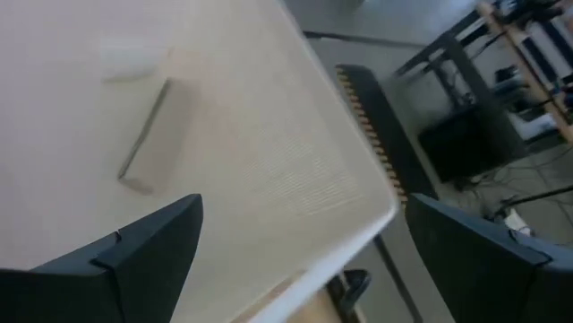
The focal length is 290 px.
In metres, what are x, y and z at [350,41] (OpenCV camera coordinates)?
(0.562, -1.036, 2.526)

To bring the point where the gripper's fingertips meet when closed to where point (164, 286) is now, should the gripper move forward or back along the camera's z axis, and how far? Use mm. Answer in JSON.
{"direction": "back", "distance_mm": 31}

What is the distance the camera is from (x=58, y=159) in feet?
1.05

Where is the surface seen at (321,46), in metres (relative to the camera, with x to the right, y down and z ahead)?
(0.279, -0.889, 2.256)

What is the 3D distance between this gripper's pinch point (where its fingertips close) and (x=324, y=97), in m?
0.21

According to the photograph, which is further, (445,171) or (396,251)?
(445,171)

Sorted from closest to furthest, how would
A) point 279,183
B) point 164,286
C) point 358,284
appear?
point 164,286 < point 279,183 < point 358,284

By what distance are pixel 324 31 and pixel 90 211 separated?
2.37m

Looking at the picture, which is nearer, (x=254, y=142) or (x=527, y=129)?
(x=254, y=142)

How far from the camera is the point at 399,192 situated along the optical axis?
6.614 feet

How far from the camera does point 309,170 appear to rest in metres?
0.34

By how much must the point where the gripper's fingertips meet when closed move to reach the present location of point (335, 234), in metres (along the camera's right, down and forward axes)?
(0.039, 0.055, 0.182)

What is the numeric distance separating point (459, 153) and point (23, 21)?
255.0 centimetres

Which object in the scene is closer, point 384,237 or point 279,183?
point 279,183

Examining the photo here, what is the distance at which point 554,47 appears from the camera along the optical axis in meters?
1.92

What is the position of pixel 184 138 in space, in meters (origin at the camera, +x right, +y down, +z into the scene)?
(-0.141, -0.031, 0.407)

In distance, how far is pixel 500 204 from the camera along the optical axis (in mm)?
2541

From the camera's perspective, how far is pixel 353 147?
0.29 m

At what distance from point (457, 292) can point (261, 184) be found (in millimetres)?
327

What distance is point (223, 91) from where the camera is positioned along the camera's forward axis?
1.338ft

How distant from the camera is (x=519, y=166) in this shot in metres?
2.98

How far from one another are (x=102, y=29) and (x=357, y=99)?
6.690ft

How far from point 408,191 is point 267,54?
1.98 m

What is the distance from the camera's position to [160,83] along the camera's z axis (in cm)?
42.5

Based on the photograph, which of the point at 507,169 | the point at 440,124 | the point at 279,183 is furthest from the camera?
the point at 507,169

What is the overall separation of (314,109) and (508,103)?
8.899 ft

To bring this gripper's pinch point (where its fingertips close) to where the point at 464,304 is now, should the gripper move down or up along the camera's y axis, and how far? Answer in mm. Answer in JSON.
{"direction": "down", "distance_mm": 21}
